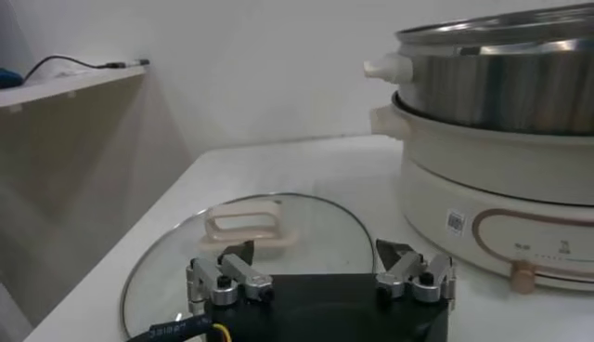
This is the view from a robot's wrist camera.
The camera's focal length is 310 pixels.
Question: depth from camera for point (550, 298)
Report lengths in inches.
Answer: 10.2 in

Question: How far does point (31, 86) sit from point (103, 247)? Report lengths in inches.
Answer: 23.2 in

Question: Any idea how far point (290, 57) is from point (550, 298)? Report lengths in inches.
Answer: 22.2 in

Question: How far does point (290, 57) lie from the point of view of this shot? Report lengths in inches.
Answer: 25.0 in

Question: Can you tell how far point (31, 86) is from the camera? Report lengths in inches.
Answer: 16.9 in

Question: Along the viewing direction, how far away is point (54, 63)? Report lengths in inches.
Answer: 26.0 in

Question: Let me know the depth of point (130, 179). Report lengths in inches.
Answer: 30.7 in

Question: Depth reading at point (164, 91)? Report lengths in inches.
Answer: 26.8 in

